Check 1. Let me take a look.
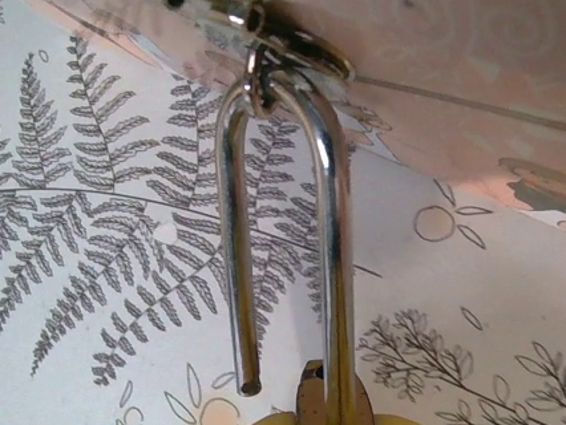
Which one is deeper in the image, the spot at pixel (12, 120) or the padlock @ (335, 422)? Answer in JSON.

{"value": "spot at pixel (12, 120)"}

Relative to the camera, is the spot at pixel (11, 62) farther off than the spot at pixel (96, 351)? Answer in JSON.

{"value": true}

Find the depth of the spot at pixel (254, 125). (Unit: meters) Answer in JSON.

{"value_m": 0.133}

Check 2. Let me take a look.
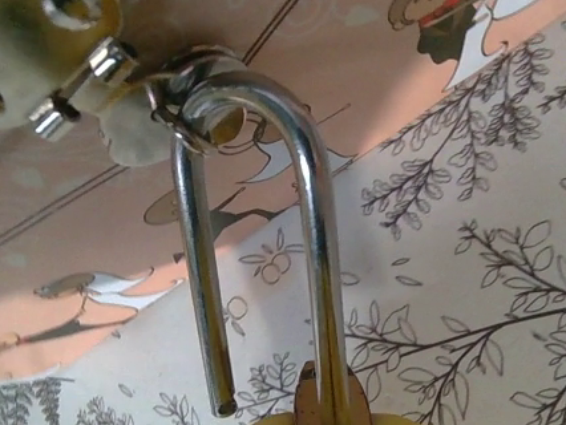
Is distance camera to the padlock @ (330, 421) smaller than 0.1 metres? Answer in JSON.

{"value": true}

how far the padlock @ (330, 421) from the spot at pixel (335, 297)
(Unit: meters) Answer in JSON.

{"value_m": 0.019}

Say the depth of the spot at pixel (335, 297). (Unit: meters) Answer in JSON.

{"value_m": 0.069}

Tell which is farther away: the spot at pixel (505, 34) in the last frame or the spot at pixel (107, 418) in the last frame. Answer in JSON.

{"value": "spot at pixel (107, 418) in the last frame"}

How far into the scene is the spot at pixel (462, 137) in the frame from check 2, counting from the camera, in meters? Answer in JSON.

{"value_m": 0.107}

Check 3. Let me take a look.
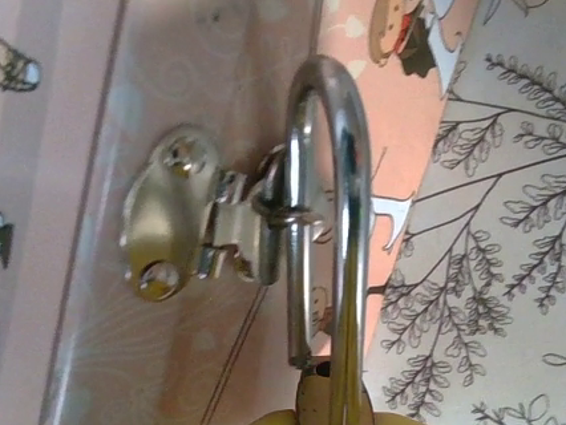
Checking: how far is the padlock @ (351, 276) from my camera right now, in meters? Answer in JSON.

{"value_m": 0.067}

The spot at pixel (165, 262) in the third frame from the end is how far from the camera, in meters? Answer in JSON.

{"value_m": 0.135}

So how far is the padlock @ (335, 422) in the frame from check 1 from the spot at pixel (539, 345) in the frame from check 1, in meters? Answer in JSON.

{"value_m": 0.049}

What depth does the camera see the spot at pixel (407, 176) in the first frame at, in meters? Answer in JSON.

{"value_m": 0.114}

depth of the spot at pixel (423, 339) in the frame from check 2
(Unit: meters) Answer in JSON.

{"value_m": 0.104}

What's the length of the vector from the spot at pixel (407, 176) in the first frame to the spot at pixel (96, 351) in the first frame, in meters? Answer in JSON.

{"value_m": 0.091}

